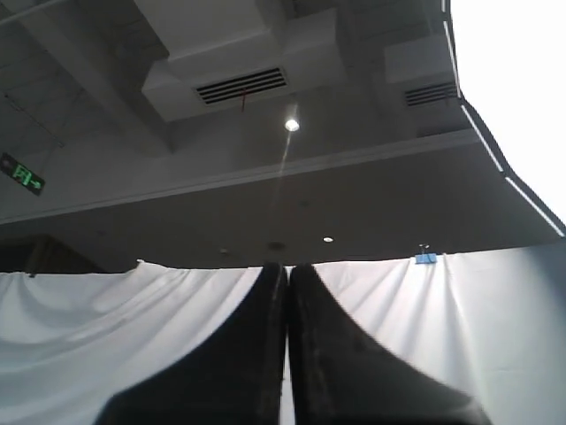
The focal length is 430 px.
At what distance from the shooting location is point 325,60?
178.0 cm

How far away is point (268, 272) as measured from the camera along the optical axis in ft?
0.357

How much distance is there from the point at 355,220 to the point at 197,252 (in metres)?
1.158

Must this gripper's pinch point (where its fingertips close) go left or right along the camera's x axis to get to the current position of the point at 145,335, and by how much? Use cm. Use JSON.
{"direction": "left", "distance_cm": 26.6}

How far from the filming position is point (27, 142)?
2.872m

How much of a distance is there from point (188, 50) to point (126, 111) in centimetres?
64.3

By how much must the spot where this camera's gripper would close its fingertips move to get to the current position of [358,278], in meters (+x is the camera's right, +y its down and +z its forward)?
(0.146, 0.128, 0.722)

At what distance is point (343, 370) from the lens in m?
0.066

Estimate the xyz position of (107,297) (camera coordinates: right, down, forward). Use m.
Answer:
(-0.373, 0.220, 0.937)

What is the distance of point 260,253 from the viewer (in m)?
2.941

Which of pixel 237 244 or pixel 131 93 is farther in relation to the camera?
pixel 237 244

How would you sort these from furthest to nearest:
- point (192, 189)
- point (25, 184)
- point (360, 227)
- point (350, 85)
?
point (25, 184) → point (360, 227) → point (192, 189) → point (350, 85)

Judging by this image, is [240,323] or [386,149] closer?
[240,323]

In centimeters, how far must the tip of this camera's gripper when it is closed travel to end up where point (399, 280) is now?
74.9

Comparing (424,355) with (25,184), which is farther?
(25,184)

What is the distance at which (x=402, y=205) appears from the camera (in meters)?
2.315

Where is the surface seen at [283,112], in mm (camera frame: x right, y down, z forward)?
(7, -448, 2389)

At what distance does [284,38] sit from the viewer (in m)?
1.813

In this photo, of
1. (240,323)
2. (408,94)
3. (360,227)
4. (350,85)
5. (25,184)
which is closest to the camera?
(240,323)

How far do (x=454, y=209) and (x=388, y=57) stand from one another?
2.860 ft

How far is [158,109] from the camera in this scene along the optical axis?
2122 mm

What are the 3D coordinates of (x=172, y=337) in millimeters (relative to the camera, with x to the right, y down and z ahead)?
(-210, 273, 836)

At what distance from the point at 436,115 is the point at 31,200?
2.484 meters

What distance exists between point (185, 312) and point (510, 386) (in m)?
0.578

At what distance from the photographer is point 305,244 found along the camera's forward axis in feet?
9.145

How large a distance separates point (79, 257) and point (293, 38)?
7.946 feet

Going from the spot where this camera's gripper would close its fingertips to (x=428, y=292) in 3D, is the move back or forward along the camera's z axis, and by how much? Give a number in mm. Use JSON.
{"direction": "forward", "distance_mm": 677}
